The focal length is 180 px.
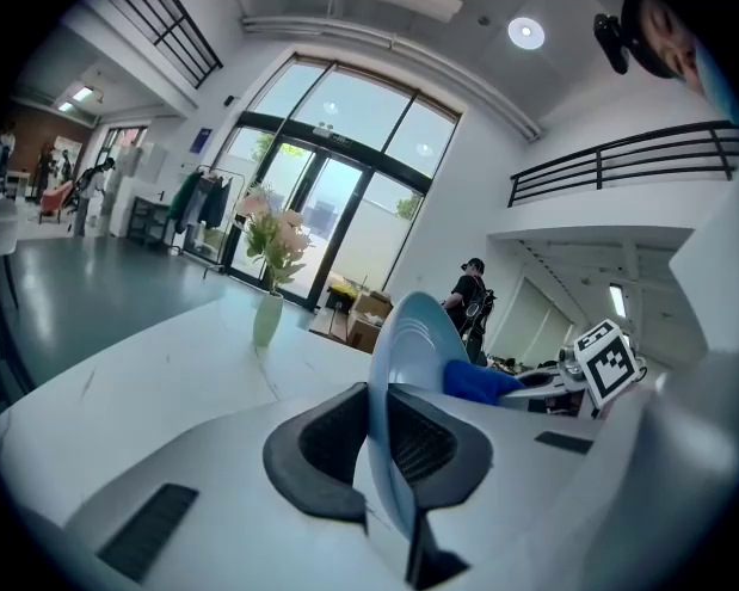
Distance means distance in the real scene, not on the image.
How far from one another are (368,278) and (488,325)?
2294 millimetres

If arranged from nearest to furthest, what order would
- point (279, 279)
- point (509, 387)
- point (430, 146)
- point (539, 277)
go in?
point (509, 387) → point (279, 279) → point (430, 146) → point (539, 277)

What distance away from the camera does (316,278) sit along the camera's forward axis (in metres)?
2.658

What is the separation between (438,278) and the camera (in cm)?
260.0

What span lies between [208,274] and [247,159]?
1900 millimetres

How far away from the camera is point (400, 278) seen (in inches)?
100.89

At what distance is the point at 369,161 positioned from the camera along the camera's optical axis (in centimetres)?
239.0

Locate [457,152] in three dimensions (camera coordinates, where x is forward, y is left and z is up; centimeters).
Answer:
(227.9, -141.8, 232.4)

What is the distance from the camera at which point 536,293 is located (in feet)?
9.513

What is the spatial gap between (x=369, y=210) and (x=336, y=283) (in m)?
1.227

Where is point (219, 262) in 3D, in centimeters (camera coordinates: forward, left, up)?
(236.3, 238.7, 53.1)

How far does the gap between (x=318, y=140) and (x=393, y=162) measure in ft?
4.003

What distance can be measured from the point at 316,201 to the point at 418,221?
1538mm

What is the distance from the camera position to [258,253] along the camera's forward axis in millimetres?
304

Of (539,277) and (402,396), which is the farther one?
(539,277)

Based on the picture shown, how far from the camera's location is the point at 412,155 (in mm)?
2445

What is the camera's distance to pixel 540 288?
9.348 feet

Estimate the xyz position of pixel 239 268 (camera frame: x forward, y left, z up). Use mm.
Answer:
(2484, 2055, 434)

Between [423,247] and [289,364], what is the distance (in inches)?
98.09

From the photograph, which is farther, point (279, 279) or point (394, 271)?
point (394, 271)

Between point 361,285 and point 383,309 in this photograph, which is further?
point 361,285

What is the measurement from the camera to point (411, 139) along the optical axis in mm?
2380

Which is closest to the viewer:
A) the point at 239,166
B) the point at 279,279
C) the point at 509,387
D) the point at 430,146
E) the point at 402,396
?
the point at 402,396
